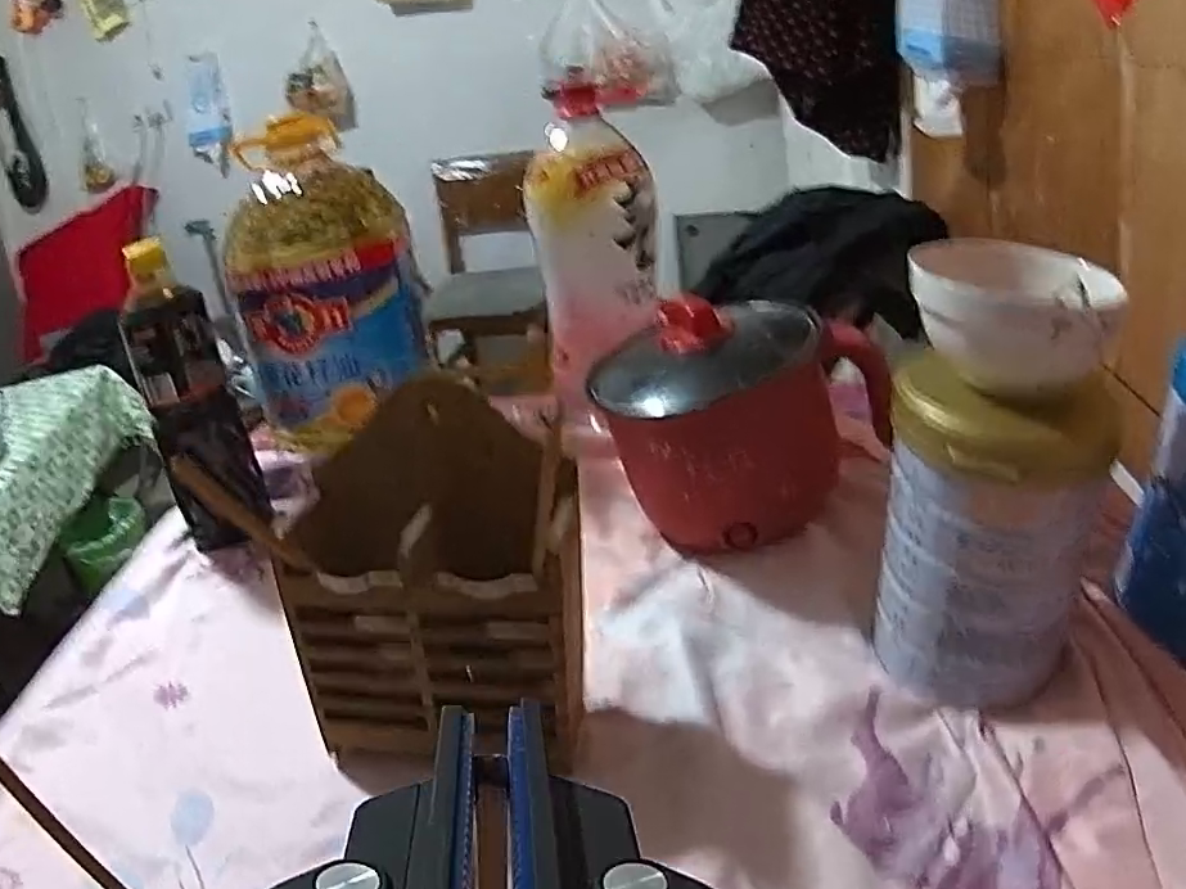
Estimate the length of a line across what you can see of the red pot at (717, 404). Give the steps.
Actual size ~ 16.8 cm
Edge pixels: (657, 320), (825, 500)
Apparent size = sqrt((825 - 657)**2 + (500 - 320)**2) = 246 px
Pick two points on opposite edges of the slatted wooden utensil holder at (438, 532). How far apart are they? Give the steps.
Actual size ~ 19.8 cm
Edge pixels: (427, 378), (427, 754)
Apparent size = 754 - 378 = 376 px
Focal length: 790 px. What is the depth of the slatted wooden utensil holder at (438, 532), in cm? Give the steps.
Depth = focal length * actual size / apparent size = 790 * 19.8 / 376 = 41.6 cm
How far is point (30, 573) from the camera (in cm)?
160.0
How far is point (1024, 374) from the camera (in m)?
0.303
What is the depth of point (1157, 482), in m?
0.357
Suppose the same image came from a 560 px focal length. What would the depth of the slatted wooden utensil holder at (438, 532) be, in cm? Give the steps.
Depth = focal length * actual size / apparent size = 560 * 19.8 / 376 = 29.5 cm
